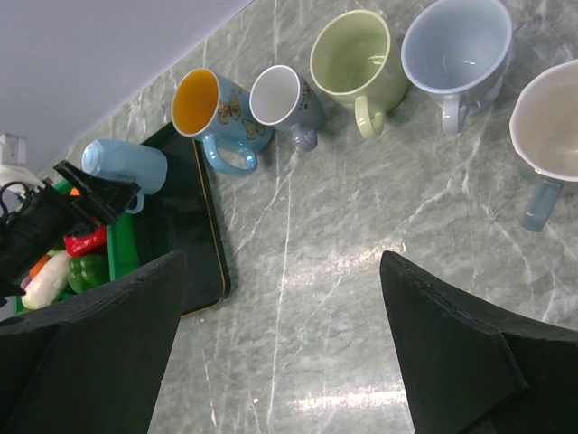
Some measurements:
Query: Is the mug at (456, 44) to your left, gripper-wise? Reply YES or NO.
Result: NO.
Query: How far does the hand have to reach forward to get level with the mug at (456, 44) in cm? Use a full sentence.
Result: The fingertips would draw even with the mug at (456, 44) after a forward move of 25.3 centimeters.
